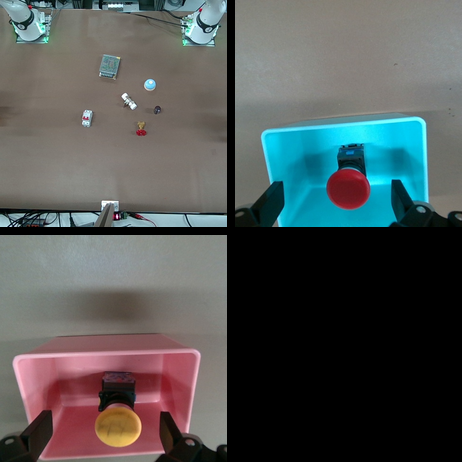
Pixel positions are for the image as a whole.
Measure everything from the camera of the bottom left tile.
For this image, determine the depth of the yellow button at pixel x=118, y=426. Give it in inches. A rough figure will do. Digits only.

6

